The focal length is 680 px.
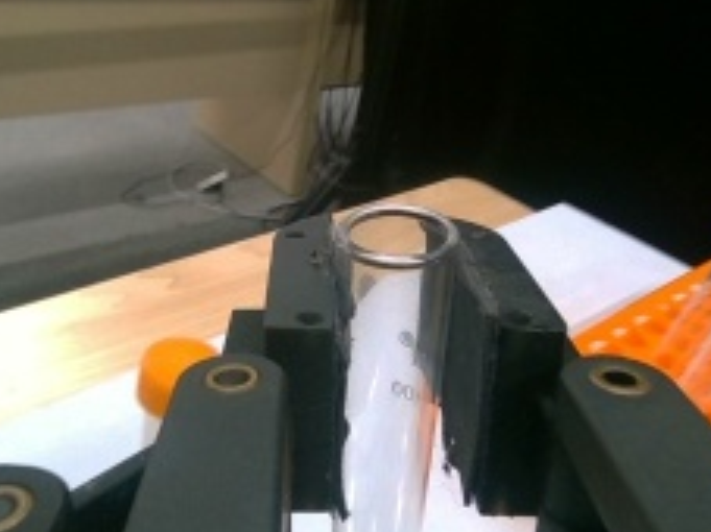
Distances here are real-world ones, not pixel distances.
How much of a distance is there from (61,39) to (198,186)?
0.661 metres

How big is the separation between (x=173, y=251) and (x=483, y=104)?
801 mm

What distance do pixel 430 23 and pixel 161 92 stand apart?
64.2 cm

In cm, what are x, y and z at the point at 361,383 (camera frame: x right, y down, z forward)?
(0.1, 1.6, 9.4)

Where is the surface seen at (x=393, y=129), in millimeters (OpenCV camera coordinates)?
(79, -294, 1476)

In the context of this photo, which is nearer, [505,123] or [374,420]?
[374,420]

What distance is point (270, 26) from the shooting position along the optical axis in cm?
166.6

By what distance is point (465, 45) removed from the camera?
138.3cm

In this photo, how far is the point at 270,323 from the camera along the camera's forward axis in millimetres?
80

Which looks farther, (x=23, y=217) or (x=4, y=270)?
(x=23, y=217)

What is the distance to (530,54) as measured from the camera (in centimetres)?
130.0

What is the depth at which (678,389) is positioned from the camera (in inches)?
2.81

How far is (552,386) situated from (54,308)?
14.59 inches

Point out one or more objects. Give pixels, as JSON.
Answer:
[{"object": "uncapped glass test tube", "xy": [386, 408]}]

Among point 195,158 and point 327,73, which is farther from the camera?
point 195,158

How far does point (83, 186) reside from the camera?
1845 millimetres

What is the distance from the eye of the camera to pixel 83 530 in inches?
2.53

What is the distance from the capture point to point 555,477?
3.09 inches
